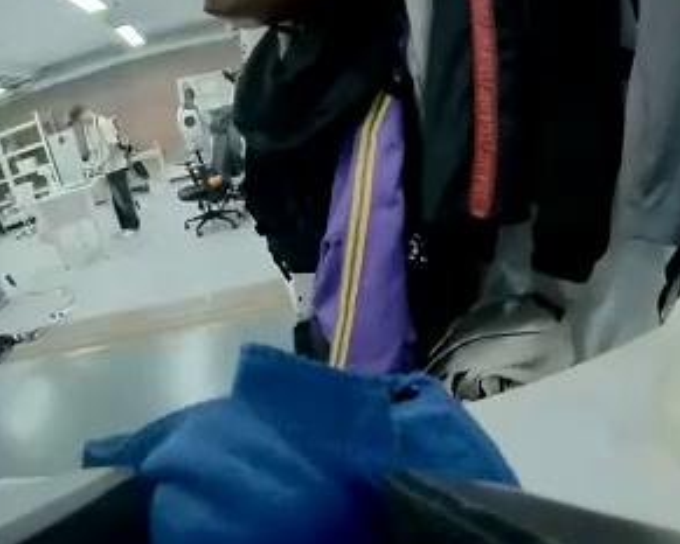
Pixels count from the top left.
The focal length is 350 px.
measured depth of the point at (169, 262):
283.1 cm
measured depth of the point at (468, 68):
41.5 cm
measured depth of the point at (153, 227):
366.2 cm
measured depth of the point at (297, 54):
52.7 cm
measured depth of the point at (176, 33):
420.3 cm
